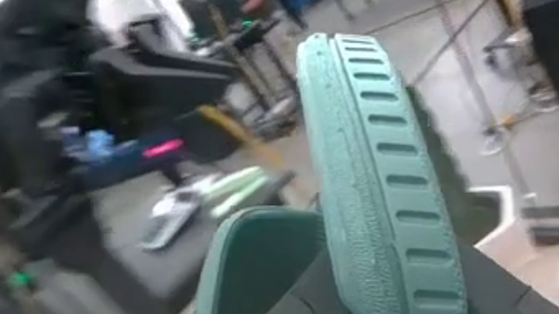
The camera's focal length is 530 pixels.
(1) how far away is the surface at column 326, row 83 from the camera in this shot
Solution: around 0.094 m
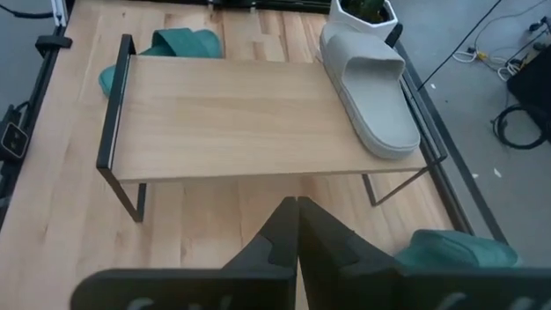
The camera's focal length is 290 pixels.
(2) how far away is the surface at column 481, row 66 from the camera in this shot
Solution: around 2.286 m
